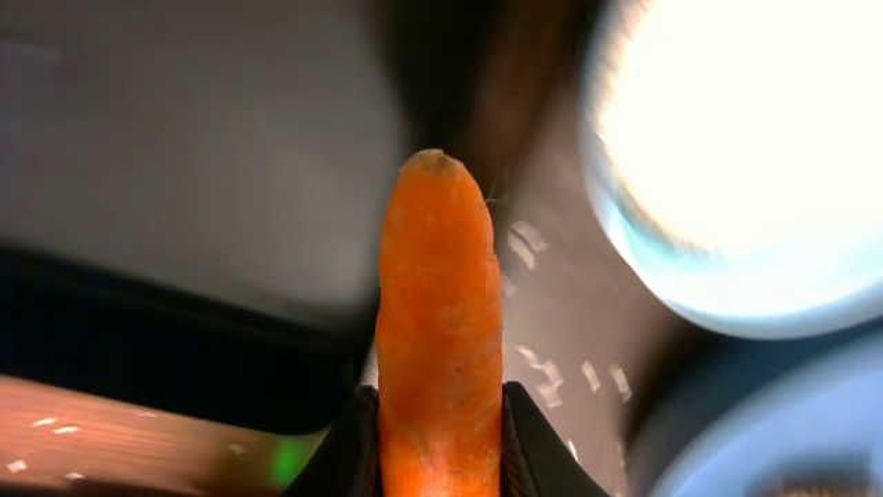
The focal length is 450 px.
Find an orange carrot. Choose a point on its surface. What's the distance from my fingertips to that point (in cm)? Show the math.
Where the fingertips would meet: pixel (440, 408), depth ≈ 9.5 cm
Orange carrot: pixel (439, 319), depth ≈ 7.4 cm
Forward = object depth − fingertip depth = 7.4 − 9.5 = -2.1 cm
Right of the fingertips ≈ 0.0 cm
Down from the fingertips ≈ -2.2 cm
Straight-line distance = √(forward² + right² + down²) = √((-2.1)² + 0.0² + (-2.2)²) = 3.0 cm
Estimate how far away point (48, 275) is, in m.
0.17
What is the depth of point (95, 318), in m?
0.17
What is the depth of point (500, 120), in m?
0.15
